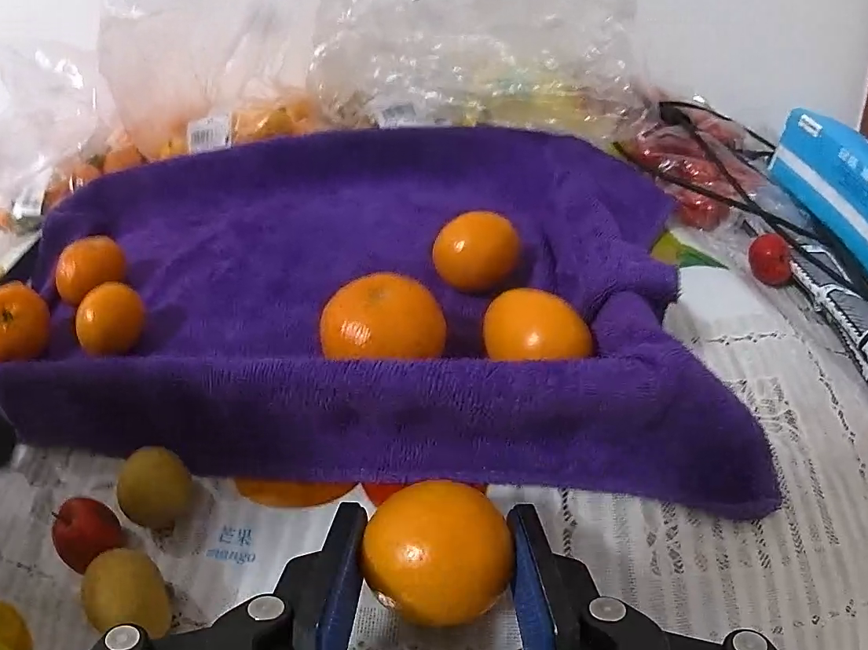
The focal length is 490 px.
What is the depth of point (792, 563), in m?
0.113
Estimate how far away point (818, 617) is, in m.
0.100
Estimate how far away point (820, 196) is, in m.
0.208
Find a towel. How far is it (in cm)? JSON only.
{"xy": [237, 244], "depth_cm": 23.7}
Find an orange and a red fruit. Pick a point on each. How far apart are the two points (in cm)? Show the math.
Orange: pixel (437, 553), depth: about 9.7 cm
Red fruit: pixel (84, 527), depth: about 11.3 cm
Gap across the image: about 10.6 cm
Depth gap = 11.3 - 9.7 = 1.6 cm
Straight-line distance = sqrt(gap across the image^2 + depth gap^2) = sqrt(10.6^2 + 1.6^2) = 10.7 cm
